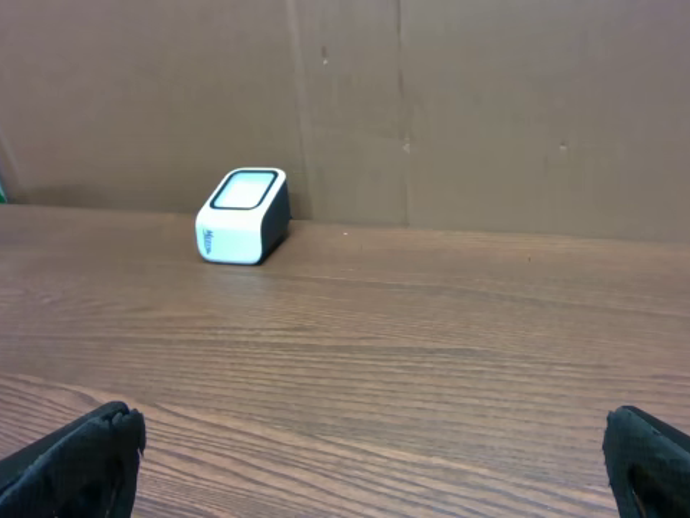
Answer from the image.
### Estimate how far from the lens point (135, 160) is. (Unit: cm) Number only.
79.2

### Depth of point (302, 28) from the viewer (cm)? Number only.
58.8

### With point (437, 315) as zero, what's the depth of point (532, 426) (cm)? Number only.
-13.1

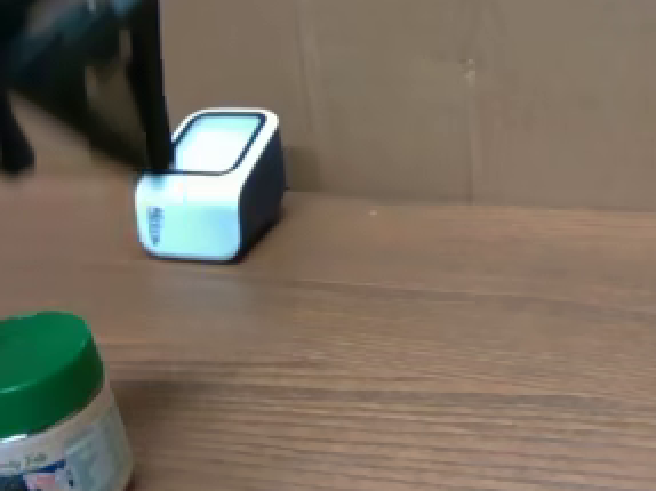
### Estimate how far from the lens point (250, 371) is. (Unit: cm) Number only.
45.3

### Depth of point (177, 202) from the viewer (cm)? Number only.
58.0

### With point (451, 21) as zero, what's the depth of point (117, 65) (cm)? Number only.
-30.3

